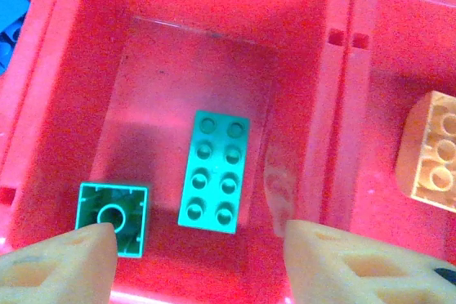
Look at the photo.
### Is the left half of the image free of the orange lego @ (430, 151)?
yes

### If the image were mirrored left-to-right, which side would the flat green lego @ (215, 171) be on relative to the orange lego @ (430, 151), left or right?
right

